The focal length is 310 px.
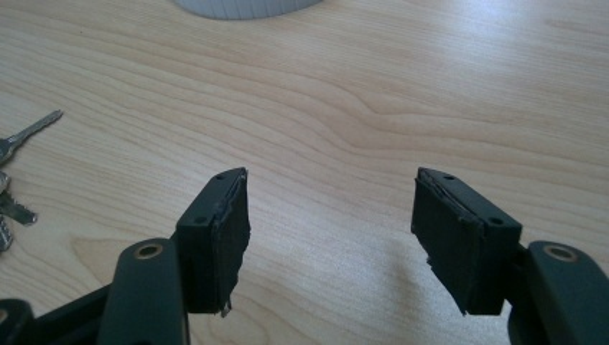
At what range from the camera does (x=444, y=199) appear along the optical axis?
8.3 cm

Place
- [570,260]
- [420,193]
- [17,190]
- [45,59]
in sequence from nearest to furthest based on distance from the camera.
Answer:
[570,260] → [420,193] → [17,190] → [45,59]

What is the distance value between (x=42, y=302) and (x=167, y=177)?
0.070 metres

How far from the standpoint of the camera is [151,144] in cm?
16.8

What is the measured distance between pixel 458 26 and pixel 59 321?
0.232m

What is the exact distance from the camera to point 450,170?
144 millimetres

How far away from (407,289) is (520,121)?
0.104 meters

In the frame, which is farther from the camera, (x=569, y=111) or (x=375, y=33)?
(x=375, y=33)

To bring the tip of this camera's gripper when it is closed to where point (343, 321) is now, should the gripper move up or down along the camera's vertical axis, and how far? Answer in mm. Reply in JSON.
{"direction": "down", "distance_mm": 48}

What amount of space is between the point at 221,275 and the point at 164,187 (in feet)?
0.333

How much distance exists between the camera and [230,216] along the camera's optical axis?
0.243ft

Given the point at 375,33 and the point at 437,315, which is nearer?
the point at 437,315

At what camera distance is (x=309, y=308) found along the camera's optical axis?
11.7 centimetres

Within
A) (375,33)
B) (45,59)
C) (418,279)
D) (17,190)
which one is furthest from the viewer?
(45,59)

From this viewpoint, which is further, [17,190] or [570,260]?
[17,190]

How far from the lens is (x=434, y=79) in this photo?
174mm

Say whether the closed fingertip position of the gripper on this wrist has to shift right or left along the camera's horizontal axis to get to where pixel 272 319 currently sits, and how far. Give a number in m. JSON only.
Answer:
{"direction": "left", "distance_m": 0.021}

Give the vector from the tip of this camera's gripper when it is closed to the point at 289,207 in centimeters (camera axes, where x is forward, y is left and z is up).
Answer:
(2.8, 1.5, -0.9)

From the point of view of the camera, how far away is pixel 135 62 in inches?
8.21

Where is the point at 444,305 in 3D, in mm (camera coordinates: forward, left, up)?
(114, -52, -49)

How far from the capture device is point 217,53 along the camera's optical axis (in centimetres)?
20.5

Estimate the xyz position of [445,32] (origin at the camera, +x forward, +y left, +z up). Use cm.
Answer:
(19.4, -8.9, 8.7)

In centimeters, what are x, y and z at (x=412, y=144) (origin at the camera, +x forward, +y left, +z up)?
(15.3, -5.3, 1.4)

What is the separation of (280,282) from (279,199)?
37 mm

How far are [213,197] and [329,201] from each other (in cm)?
7.3

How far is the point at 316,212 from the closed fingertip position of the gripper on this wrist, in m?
0.028

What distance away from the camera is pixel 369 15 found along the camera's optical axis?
0.211 metres
